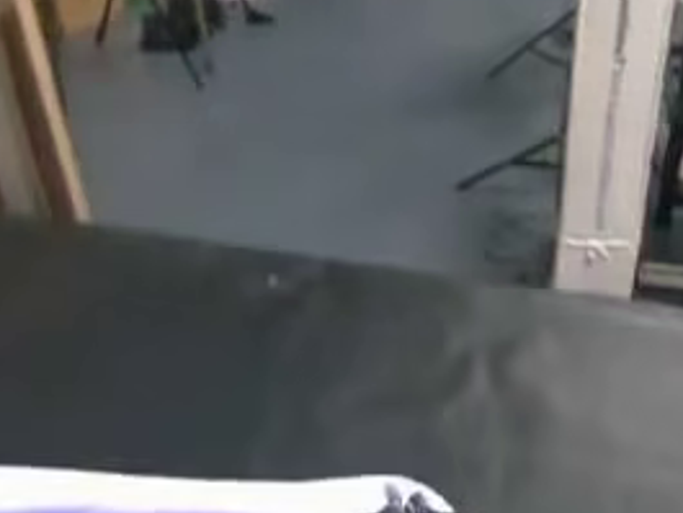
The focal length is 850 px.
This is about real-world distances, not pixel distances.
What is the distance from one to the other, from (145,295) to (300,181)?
2.086m

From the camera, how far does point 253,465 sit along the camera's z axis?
14.88 inches

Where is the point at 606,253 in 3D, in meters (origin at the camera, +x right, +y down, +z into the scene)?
(0.380, -0.002, 1.204)

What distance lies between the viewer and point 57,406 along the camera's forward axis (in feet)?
1.378

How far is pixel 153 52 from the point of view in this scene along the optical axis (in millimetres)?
3756

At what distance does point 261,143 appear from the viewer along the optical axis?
2853 millimetres

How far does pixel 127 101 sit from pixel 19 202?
201.5 cm

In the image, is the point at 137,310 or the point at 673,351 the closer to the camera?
the point at 673,351

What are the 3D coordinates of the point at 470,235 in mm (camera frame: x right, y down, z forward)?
(340, -50, 2233)

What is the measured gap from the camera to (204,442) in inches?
15.47

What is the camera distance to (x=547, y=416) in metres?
0.398

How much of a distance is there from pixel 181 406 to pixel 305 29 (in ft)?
12.275

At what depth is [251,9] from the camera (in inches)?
162.35

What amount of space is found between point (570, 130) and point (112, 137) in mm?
2126

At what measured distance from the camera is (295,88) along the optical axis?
3.296m

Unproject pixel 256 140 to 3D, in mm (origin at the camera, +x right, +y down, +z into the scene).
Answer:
(-281, -380, 2878)

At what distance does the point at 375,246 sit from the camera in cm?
220.3

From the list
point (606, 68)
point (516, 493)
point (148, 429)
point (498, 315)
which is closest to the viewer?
point (516, 493)

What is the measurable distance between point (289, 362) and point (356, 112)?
2.664 metres

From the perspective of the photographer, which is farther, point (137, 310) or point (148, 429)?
point (137, 310)

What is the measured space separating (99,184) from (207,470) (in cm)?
236.7

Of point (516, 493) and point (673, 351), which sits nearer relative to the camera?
point (516, 493)

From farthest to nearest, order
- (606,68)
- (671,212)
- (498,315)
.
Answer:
(671,212) > (606,68) > (498,315)
